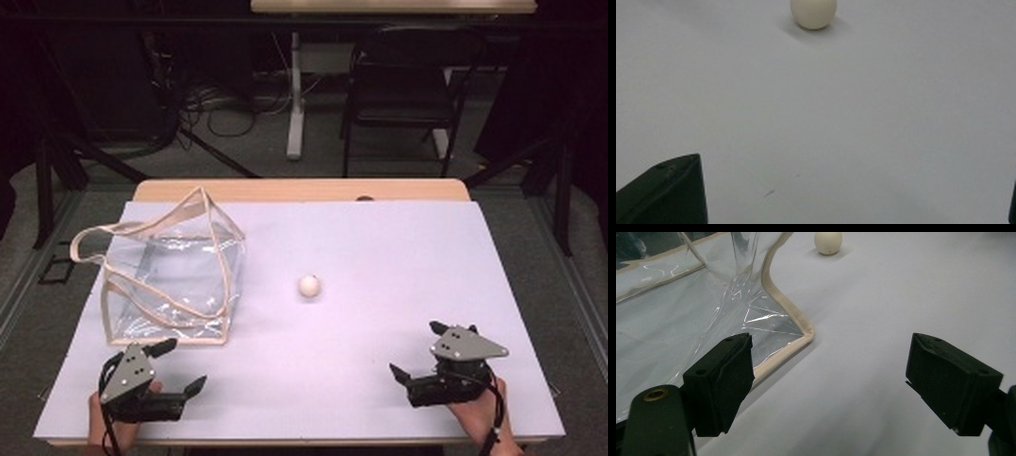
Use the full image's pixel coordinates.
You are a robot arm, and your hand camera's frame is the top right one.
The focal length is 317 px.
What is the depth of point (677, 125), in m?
0.193
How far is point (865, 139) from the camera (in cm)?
20.5
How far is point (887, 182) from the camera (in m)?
0.185
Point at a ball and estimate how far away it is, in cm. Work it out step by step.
Location: (814, 3)
Edges: (791, 4), (836, 4)
Apparent size = 836 - 791 = 45 px
Physical size ≈ 3.7 cm
Depth = focal length · physical size / apparent size = 317 · 3.7 / 45 = 26.1 cm
